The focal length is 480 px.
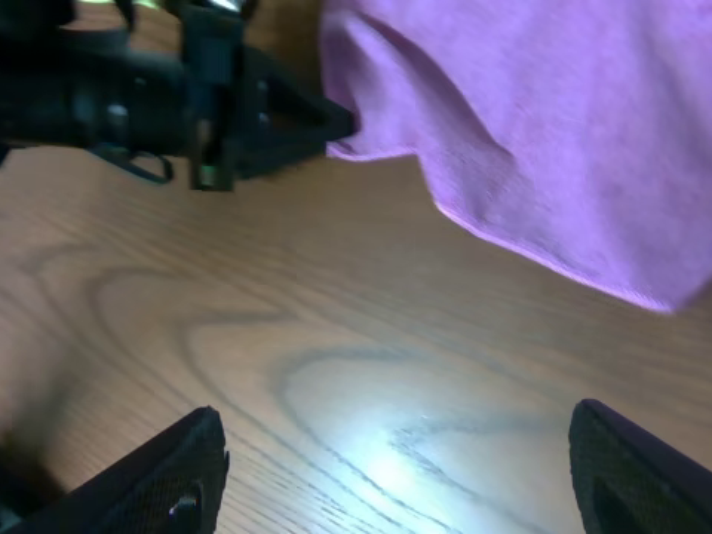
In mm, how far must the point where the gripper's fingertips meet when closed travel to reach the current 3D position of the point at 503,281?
183

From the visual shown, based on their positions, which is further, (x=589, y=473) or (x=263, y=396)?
(x=263, y=396)

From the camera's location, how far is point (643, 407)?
218 mm

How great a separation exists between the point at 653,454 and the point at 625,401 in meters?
0.184

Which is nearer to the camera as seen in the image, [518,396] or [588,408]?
[588,408]

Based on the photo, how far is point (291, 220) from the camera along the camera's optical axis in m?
0.332

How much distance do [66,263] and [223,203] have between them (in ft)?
0.586

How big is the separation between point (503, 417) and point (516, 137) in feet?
0.507

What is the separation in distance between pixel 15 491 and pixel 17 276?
19.0 centimetres

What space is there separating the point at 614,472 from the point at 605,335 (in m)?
0.182

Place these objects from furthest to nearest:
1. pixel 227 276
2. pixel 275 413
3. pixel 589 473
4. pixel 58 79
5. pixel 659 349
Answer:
pixel 227 276
pixel 275 413
pixel 58 79
pixel 659 349
pixel 589 473

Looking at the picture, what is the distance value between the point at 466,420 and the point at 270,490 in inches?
5.36

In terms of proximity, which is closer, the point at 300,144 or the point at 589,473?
the point at 589,473

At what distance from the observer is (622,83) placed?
0.243 m

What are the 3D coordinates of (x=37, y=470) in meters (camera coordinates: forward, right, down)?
(0.412, -0.261, 0.168)

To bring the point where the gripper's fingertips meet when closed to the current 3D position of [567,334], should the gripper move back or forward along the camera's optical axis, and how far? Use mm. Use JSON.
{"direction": "forward", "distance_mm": 145}

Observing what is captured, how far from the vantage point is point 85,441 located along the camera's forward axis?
0.390 m

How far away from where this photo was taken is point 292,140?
285 mm

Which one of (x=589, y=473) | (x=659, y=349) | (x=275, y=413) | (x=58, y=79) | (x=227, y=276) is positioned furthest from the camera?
(x=227, y=276)

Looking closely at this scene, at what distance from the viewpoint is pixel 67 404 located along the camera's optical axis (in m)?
0.408

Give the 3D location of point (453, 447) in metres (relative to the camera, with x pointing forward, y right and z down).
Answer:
(0.257, 0.053, 0.097)

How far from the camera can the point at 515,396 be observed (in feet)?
0.809

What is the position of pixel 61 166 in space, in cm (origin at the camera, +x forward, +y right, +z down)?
(46.7, -27.5, -9.4)

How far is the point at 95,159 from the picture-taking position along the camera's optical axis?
0.445 metres

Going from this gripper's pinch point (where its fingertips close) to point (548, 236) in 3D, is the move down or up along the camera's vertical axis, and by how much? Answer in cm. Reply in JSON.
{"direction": "up", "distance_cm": 5.1}

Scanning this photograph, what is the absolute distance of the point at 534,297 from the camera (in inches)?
9.85

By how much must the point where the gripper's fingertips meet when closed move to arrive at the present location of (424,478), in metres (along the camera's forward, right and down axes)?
(0.167, 0.032, 0.082)
